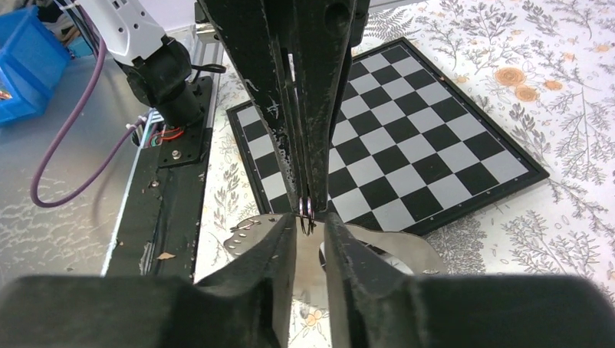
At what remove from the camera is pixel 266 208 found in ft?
1.35

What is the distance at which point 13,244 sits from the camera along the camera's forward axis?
0.49 metres

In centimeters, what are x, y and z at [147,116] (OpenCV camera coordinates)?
(-28.6, -10.2, 59.6)

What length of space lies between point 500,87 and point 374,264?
488mm

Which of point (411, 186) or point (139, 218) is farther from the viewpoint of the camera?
point (139, 218)

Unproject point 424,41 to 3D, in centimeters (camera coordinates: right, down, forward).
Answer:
(19.9, -22.6, 56.1)

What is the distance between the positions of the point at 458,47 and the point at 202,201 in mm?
468

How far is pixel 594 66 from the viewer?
18.03 inches

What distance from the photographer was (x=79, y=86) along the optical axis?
70.3cm

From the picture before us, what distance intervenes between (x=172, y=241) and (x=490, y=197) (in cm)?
39.0

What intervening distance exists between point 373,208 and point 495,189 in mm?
136

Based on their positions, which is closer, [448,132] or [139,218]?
[448,132]

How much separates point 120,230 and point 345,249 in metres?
0.46

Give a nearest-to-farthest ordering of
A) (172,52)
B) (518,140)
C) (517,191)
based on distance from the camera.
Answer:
1. (517,191)
2. (518,140)
3. (172,52)

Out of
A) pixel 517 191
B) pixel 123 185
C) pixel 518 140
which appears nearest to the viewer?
pixel 517 191

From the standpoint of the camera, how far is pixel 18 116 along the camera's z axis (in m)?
0.65

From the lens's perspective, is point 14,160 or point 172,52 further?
point 14,160

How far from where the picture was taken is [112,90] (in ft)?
2.19

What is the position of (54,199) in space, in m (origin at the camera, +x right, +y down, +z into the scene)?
(-0.402, 0.041, 0.525)

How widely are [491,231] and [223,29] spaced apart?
1.183 feet

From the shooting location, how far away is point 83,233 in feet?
1.55

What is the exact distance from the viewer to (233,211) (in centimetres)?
44.4

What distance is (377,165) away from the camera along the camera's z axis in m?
0.41
